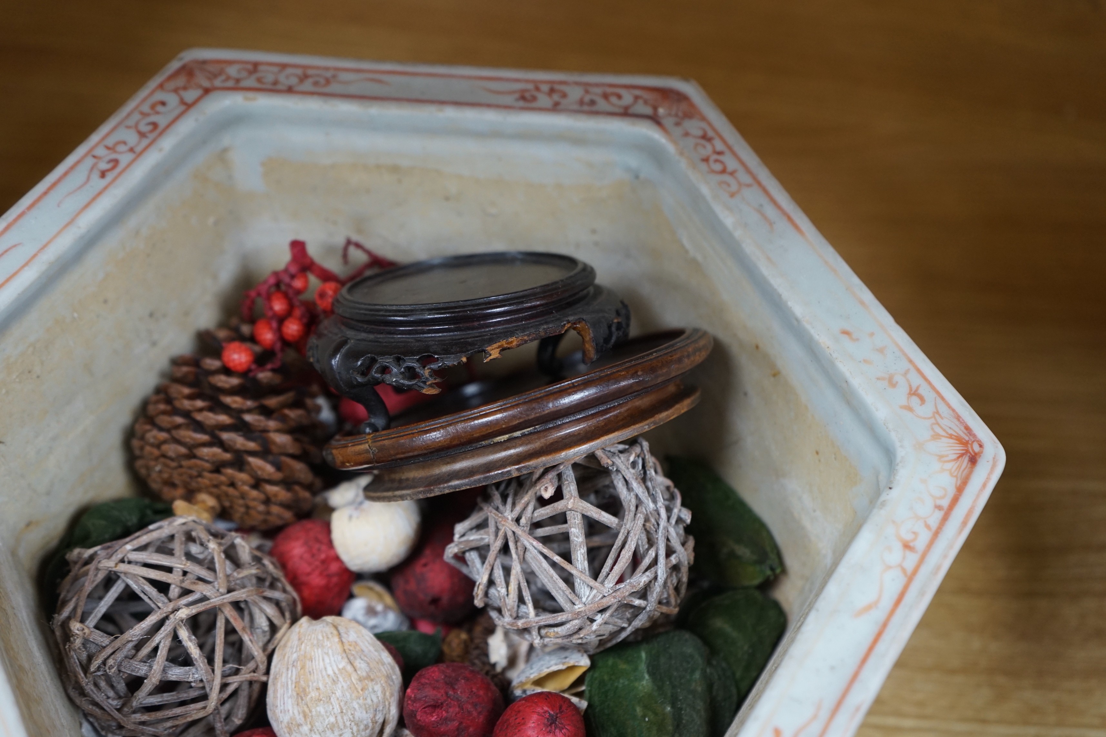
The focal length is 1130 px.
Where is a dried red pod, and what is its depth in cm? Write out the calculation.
Pixel: (433, 581)
Edge pixels: (428, 529), (438, 622)
Span in the image = √((438 − 428)² + (622 − 529)²) = 94 px
Physical span ≈ 2.8 cm
Depth = focal length × physical span ÷ span in the image = 1130 × 2.8 ÷ 94 = 33.7 cm
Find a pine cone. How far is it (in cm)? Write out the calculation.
Pixel: (230, 441)
Edge pixels: (151, 399), (321, 487)
Span in the image = √((321 − 151)² + (487 − 399)²) = 191 px
Physical span ≈ 5.9 cm
Depth = focal length × physical span ÷ span in the image = 1130 × 5.9 ÷ 191 = 34.9 cm
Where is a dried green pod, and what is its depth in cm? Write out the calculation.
Pixel: (723, 528)
Edge pixels: (677, 456), (759, 584)
Span in the image = √((759 − 677)² + (584 − 456)²) = 152 px
Physical span ≈ 4.6 cm
Depth = focal length × physical span ÷ span in the image = 1130 × 4.6 ÷ 152 = 34.2 cm
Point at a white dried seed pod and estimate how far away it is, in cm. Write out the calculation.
Pixel: (371, 527)
Edge pixels: (327, 492), (406, 556)
Span in the image = √((406 − 327)² + (556 − 492)²) = 102 px
Physical span ≈ 3.0 cm
Depth = focal length × physical span ÷ span in the image = 1130 × 3.0 ÷ 102 = 33.2 cm
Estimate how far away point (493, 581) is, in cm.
30.5
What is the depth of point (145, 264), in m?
0.348
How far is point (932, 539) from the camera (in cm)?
26.8
